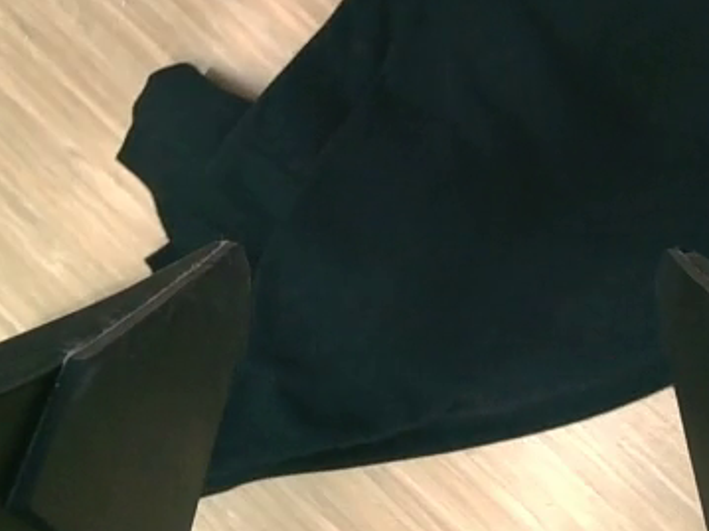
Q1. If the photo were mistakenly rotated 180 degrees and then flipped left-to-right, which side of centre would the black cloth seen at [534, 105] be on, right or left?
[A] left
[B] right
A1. B

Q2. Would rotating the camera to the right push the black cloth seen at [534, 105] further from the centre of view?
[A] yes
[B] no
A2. B

